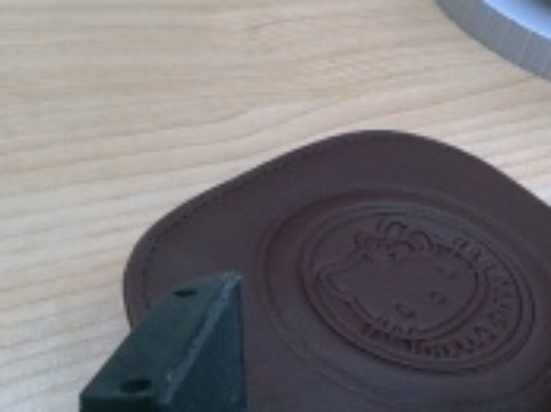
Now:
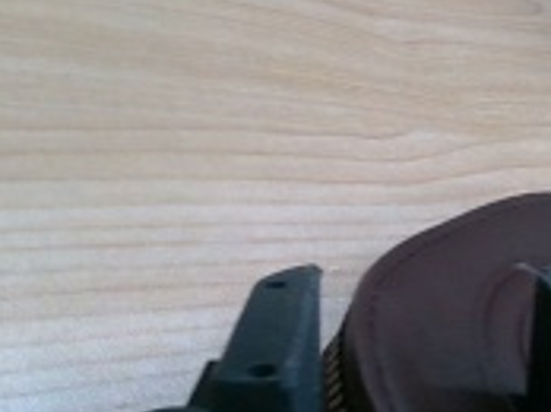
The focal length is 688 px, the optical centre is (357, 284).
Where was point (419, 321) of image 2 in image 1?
[200, 267]
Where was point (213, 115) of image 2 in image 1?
[52, 132]
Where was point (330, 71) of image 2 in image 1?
[168, 70]
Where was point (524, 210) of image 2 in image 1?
[319, 155]
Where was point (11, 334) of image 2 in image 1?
out of view
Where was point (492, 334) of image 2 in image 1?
[274, 265]
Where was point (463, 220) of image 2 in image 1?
[255, 174]
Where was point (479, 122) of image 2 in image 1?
[321, 87]
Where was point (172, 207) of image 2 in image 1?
[13, 220]
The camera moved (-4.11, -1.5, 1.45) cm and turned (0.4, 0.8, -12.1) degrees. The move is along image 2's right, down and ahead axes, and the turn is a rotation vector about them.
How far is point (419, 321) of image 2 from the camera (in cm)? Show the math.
Same point in image 1: (200, 267)
Lens distortion: small
With the camera's turn undone = (200, 267) rotated by (-0.4, -0.8, 12.1) degrees = (197, 238)
Shift in x = 197 - 419 = -222 px
Pixels from centre = 197 - 357 = -160 px
Depth = (focal length · move right - pixels from centre · move ahead) / shift = (688 · (-4.11) - (-160) · 1.45) / (-222) = (-2827.68 - (-232)) / (-222) = -2595.68 / (-222) = 11.7 cm
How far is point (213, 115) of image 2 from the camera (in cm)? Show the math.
Same point in image 1: (52, 132)
Lens distortion: small
With the camera's turn undone = (52, 132) rotated by (-0.4, -0.8, 12.1) degrees = (79, 74)
Shift in x = 79 - 213 = -134 px
Pixels from centre = 79 - 357 = -278 px
Depth = (focal length · move right - pixels from centre · move ahead) / shift = (688 · (-4.11) - (-278) · 1.45) / (-134) = (-2827.68 - (-403.1)) / (-134) = -2424.58 / (-134) = 18.1 cm
